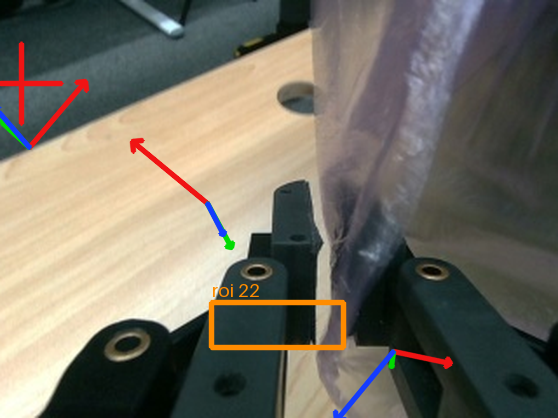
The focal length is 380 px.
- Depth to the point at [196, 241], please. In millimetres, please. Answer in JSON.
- {"value_mm": 242}
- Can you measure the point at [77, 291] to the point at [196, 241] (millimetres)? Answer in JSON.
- {"value_mm": 72}
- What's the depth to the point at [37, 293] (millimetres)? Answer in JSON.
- {"value_mm": 217}
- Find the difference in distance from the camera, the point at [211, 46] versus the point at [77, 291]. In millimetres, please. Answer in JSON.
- {"value_mm": 1376}
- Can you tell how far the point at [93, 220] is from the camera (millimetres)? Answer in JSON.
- {"value_mm": 249}
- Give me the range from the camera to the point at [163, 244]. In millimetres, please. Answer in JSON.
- {"value_mm": 240}
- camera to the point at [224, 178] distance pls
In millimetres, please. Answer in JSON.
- {"value_mm": 277}
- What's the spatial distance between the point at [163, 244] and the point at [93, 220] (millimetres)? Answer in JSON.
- {"value_mm": 51}
